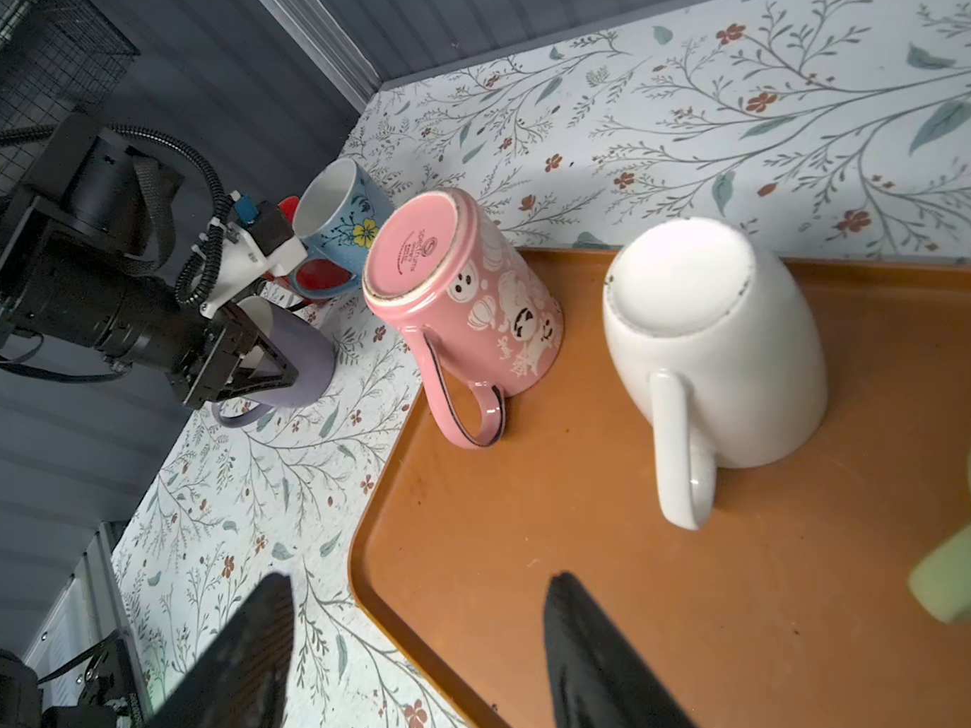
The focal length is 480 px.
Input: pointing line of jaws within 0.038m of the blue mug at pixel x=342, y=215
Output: No
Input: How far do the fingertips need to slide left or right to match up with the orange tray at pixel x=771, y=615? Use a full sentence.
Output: The left-right offset of the orange tray at pixel x=771, y=615 with respect to the end effector is 0.145m to the right.
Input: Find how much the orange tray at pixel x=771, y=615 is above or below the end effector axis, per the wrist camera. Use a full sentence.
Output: In the tool frame, the up-or-down offset from the tool line to the orange tray at pixel x=771, y=615 is 0.101m down.
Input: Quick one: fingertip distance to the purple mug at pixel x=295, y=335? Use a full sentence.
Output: Distance from the claw tips to the purple mug at pixel x=295, y=335 is estimated at 0.361m.
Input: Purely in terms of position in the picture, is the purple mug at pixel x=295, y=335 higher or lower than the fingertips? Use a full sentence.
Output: In the picture, the purple mug at pixel x=295, y=335 appears higher than the fingertips.
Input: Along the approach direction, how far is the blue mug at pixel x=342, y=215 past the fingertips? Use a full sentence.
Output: Projected onto the approach axis, the distance from the fingertips to the blue mug at pixel x=342, y=215 comes to 0.333m.
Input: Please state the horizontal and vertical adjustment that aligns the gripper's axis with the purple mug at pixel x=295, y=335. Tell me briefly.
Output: Shift 0.119m to the left and 0.110m down.
